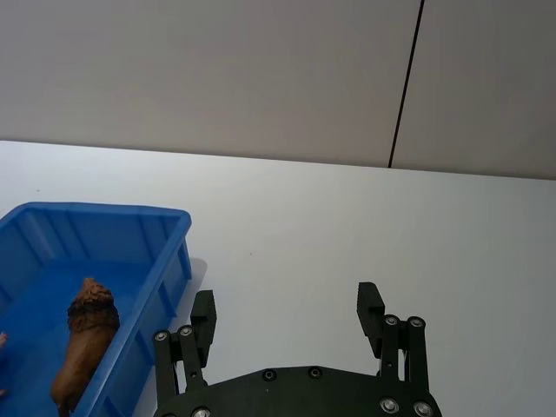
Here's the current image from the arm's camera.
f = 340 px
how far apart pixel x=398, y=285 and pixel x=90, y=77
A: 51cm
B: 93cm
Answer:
A
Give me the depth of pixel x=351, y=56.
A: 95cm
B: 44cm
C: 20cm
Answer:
B
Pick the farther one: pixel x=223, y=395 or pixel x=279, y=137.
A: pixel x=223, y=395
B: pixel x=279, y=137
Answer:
B
